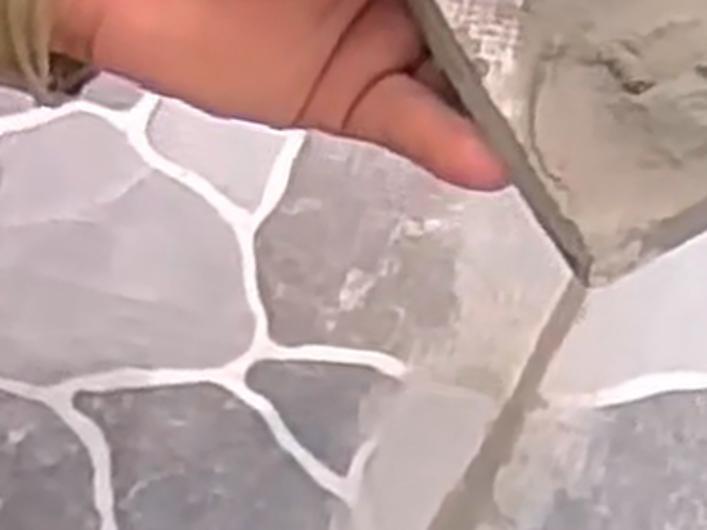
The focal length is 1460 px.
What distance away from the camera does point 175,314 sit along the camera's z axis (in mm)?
511

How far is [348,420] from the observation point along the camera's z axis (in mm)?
496

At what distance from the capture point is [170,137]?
525mm

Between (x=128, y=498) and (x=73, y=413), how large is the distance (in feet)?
0.114

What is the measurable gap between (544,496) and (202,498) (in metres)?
0.112

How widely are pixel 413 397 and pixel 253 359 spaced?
5.5 centimetres

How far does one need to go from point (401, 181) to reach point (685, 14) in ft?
0.680

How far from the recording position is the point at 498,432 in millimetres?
491

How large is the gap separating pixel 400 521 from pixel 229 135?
0.480 ft

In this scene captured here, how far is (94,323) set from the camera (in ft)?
1.672

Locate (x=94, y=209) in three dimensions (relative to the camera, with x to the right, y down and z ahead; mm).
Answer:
(-89, -19, 522)

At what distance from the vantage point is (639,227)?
0.294 meters

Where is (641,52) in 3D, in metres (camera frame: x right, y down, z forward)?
(0.062, -0.046, 0.312)

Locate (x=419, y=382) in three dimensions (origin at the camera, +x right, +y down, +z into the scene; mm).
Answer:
(22, 40, 499)

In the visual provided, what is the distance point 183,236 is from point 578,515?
0.167 m

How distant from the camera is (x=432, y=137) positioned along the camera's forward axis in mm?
337

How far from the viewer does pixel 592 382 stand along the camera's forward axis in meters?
0.496

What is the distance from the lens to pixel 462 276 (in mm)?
506
